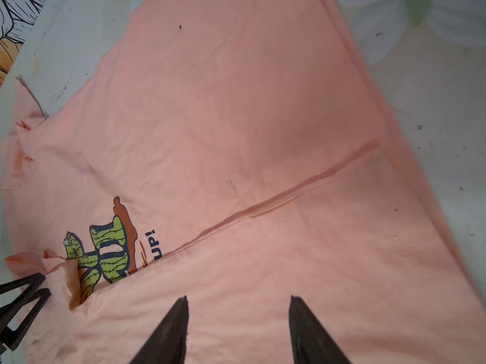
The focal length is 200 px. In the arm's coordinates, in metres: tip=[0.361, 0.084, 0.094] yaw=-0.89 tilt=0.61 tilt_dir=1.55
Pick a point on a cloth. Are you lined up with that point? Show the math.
Cloth: pixel (223, 167)
Spot straight below the gripper: (284, 248)
Gap right in the image ≈ -0.057 m
Gap up in the image ≈ 0.062 m
Image right, in the arm's axes = (cos(yaw), sin(yaw)) = (cos(-0.89), sin(-0.89)) = (0.629, -0.777)
Image up, in the arm's axes = (-sin(yaw), cos(yaw)) = (0.777, 0.629)
Move = gap right · image right + gap up · image up = -0.057 · (0.629, -0.777) + 0.062 · (0.777, 0.629) = (0.012, 0.083) m
New position = tip + move = (0.361, 0.084) + (0.012, 0.083) = (0.373, 0.167) m
Distance to move = √(0.012² + 0.083²) = 0.084 m
Lined up (within 0.02 m)? 0.084 ≥ 0.02, so no
